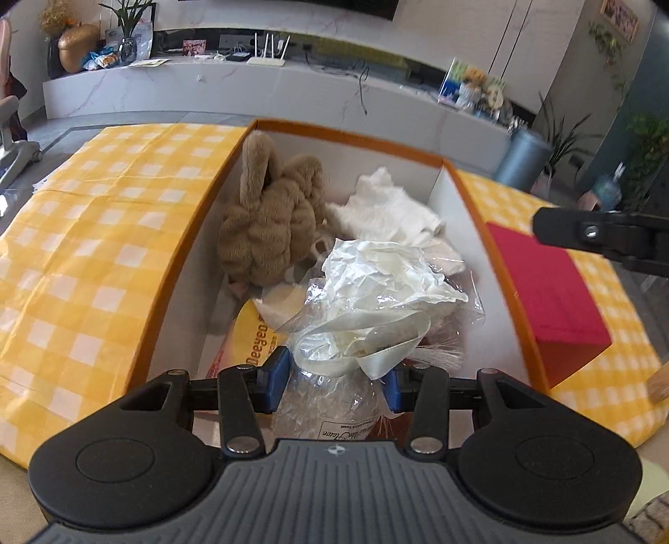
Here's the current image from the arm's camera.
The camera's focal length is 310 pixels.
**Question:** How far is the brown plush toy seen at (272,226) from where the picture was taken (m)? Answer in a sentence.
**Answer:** The camera sees the brown plush toy seen at (272,226) at a depth of 0.195 metres.

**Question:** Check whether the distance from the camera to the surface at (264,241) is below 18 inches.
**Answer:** yes

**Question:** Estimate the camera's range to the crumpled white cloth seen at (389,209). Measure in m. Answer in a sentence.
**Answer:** The camera is separated from the crumpled white cloth seen at (389,209) by 0.291 metres.

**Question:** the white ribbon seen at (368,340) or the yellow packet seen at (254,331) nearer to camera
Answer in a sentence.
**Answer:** In this photo, of the white ribbon seen at (368,340) and the yellow packet seen at (254,331), the one closer to the camera is the white ribbon.

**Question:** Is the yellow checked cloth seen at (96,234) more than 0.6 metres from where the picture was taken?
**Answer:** no

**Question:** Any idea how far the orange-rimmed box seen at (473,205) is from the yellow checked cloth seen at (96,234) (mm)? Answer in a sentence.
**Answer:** The yellow checked cloth seen at (96,234) lies at a distance from the orange-rimmed box seen at (473,205) of about 378 millimetres.

